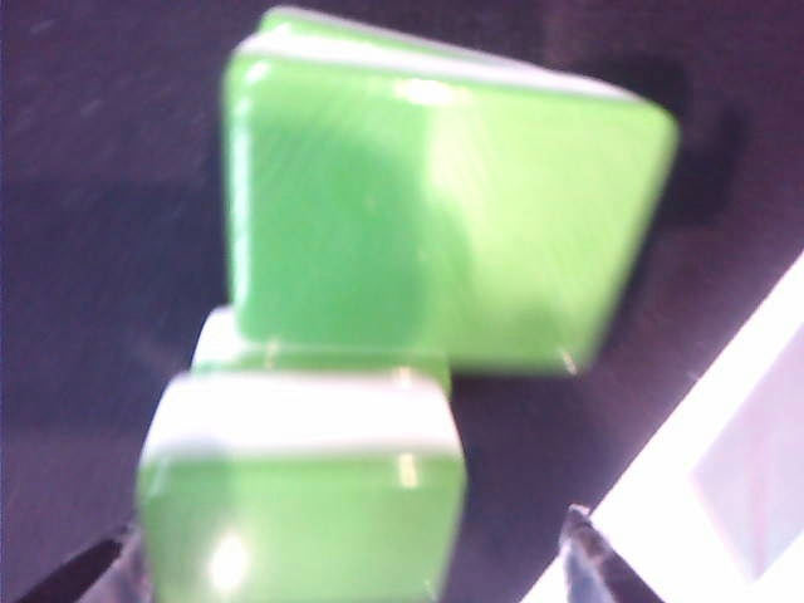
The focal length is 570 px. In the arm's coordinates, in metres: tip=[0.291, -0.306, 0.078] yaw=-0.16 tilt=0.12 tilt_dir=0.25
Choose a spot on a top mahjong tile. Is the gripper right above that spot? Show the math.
Top mahjong tile: at (303, 521)
Going straight down, the gripper lands at: (356, 531)
Gap right in the picture ≈ -0.008 m
Gap up in the picture ≈ 0.012 m
Picture right, in the arm's axes = (cos(yaw), sin(yaw)) = (cos(-0.16), sin(-0.16)) = (0.987, -0.159)
Picture up, in the arm's axes = (-sin(yaw), cos(yaw)) = (0.159, 0.987)
Move = gap right · picture right + gap up · picture up = -0.008 · (0.987, -0.159) + 0.012 · (0.159, 0.987) = (-0.006, 0.013) m
New position = tip + move = (0.291, -0.306) + (-0.006, 0.013) = (0.285, -0.293) m
Length of the move = √((-0.006)² + 0.013²) = 0.014 m
Lined up (within 0.02 m)? 0.014 < 0.02, so yes
